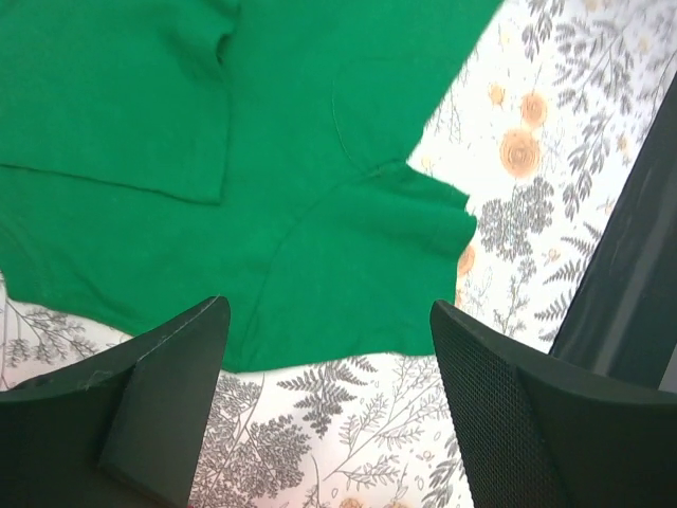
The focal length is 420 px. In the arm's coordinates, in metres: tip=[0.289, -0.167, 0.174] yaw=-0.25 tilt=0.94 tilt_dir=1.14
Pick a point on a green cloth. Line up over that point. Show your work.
Green cloth: pixel (330, 243)
Where the gripper would land: (276, 291)
Error right in the image: about 0.039 m
Error up in the image: about 0.035 m
Image right, in the arm's axes = (cos(yaw), sin(yaw)) = (cos(-0.25), sin(-0.25)) = (0.969, -0.247)
Image up, in the arm's axes = (-sin(yaw), cos(yaw)) = (0.247, 0.969)
Move = error right * image right + error up * image up = 0.039 * (0.969, -0.247) + 0.035 * (0.247, 0.969) = (0.046, 0.024) m
Target = tip + move = (0.289, -0.167) + (0.046, 0.024) = (0.335, -0.143) m
Distance to move = sqrt(0.046^2 + 0.024^2) = 0.052 m
Lined up already (within 0.02 m)? 0.052 >= 0.02, so no
